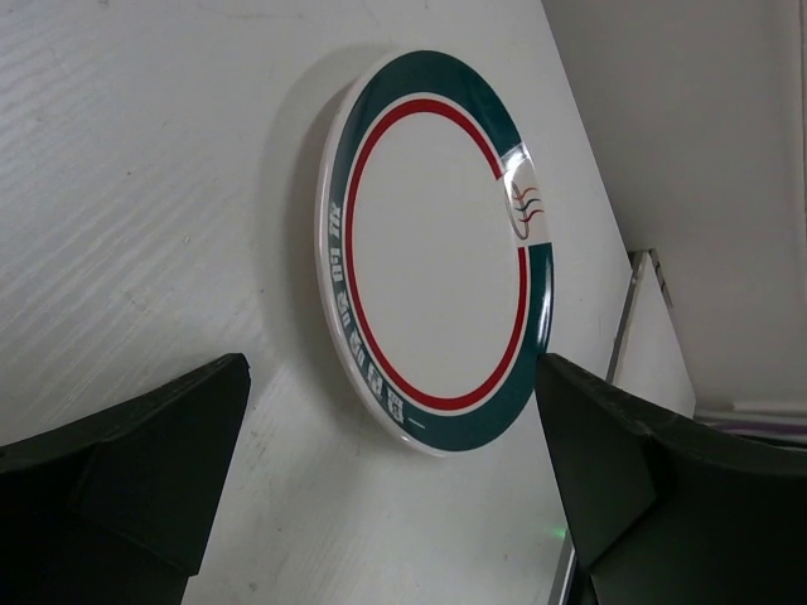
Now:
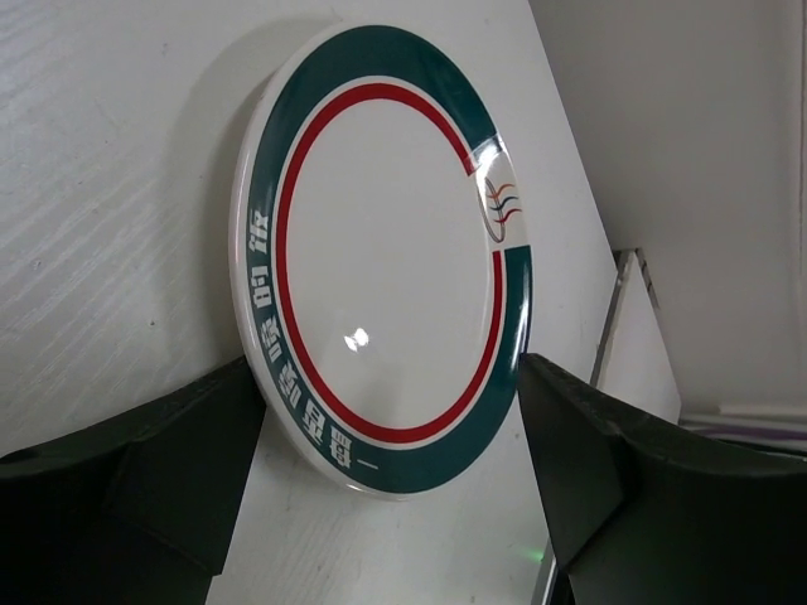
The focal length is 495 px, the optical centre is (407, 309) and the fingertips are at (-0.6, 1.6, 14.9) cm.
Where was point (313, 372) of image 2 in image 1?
[373, 341]
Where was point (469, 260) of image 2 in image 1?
[497, 255]
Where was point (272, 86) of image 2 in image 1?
[347, 102]
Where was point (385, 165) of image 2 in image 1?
[428, 169]
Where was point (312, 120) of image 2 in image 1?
[372, 129]
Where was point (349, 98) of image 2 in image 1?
[400, 112]
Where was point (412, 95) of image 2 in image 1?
[450, 108]
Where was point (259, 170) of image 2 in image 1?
[336, 170]
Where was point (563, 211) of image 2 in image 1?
[580, 212]
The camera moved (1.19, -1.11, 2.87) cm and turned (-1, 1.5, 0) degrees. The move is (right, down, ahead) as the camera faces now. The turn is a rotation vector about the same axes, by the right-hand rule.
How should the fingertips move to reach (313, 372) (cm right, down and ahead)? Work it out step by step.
In image 1: (373, 341)
Lens distortion: small
Without the rotation = (373, 341) rotated by (1, -1.5, 0) degrees = (360, 332)
Disparity in x = 360 − 313 = 47 px
Pixels from centre = 360 − 407 = -47 px
Depth = (focal length × move right − pixels from centre × move ahead) / disparity = (495 × 1.19 − (-47) × 2.87) / 47 = (589.05 − (-134.89)) / 47 = 723.94 / 47 = 15.4 cm
Right of the camera = (x − centre x) × depth / focal length = (313 − 407) × 15.4 / 495 = -2.9 cm
Down from the camera = (y − centre y) × depth / focal length = (372 − 309) × 15.4 / 495 = 2.0 cm
Offset = (right, down, depth) − fingertips = (-2.9, 2.0, 15.4) − (-0.6, 1.6, 14.9) = (-2.3, 0.4, 0.5) cm
Would closing now pinch that exact spot? maybe
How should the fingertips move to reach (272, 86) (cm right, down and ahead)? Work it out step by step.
In image 1: (347, 102)
Lens distortion: small
Without the rotation = (347, 102) rotated by (1, -1.5, 0) degrees = (333, 91)
Disparity in x = 333 − 272 = 61 px
Pixels from centre = 333 − 407 = -74 px
Depth = (focal length × move right − pixels from centre × move ahead) / disparity = (495 × 1.19 − (-74) × 2.87) / 61 = (589.05 − (-212.38)) / 61 = 801.43 / 61 = 13.1 cm
Right of the camera = (x − centre x) × depth / focal length = (272 − 407) × 13.1 / 495 = -3.6 cm
Down from the camera = (y − centre y) × depth / focal length = (86 − 309) × 13.1 / 495 = -5.9 cm
Offset = (right, down, depth) − fingertips = (-3.6, -5.9, 13.1) − (-0.6, 1.6, 14.9) = (-3.0, -7.5, -1.8) cm
Would closing now pinch that exact spot? no
